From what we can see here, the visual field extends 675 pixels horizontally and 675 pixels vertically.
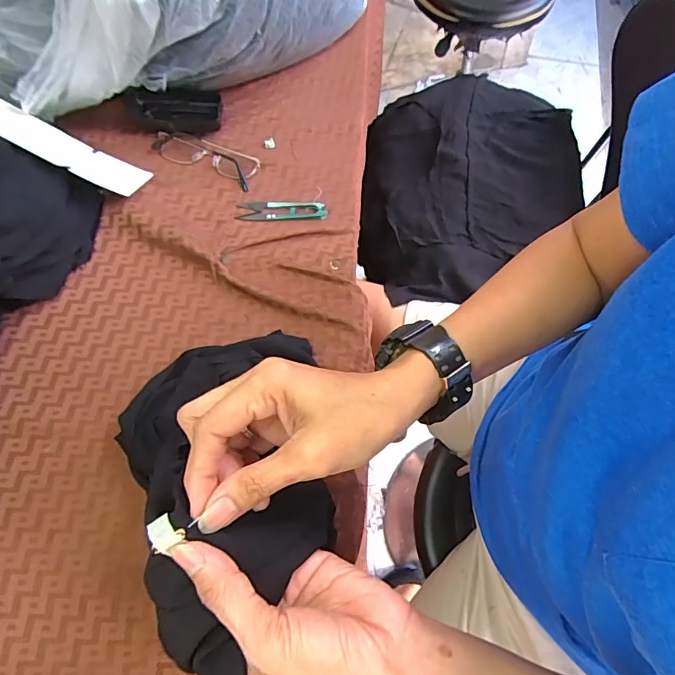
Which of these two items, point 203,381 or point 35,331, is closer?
point 203,381

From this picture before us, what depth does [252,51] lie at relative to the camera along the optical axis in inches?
21.07

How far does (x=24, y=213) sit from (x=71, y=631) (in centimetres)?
37.7

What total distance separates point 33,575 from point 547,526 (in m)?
0.415

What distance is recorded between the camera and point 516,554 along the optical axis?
1.241 feet

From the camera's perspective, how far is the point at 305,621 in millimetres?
206

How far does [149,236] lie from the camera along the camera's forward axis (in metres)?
0.510

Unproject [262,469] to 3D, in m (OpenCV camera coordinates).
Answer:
(-0.037, 0.070, 0.237)

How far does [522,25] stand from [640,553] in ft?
3.479

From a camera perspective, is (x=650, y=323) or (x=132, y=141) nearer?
(x=650, y=323)

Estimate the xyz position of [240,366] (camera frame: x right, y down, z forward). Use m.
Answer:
(-0.085, 0.027, 0.419)

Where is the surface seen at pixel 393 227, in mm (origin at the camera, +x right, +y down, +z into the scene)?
(87, -159, 639)

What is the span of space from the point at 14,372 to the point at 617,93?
2.702 feet

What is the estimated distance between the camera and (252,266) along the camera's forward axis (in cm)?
49.6

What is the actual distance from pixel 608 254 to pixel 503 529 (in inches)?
10.29

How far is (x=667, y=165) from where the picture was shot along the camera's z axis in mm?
240

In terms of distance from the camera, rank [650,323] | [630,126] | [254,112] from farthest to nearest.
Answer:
[254,112] → [630,126] → [650,323]

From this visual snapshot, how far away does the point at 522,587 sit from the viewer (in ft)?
1.242

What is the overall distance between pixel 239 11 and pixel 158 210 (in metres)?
0.222

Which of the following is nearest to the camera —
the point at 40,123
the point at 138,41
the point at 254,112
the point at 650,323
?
the point at 650,323

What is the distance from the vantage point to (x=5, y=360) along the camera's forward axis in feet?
1.547

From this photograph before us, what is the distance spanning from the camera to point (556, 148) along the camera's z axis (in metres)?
0.645

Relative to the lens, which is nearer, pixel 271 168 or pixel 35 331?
pixel 35 331
